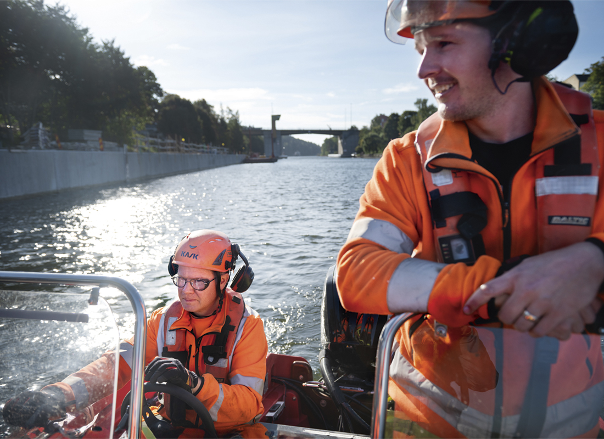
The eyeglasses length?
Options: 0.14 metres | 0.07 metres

0.14 metres

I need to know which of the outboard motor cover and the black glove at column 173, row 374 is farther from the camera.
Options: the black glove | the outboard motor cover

the outboard motor cover

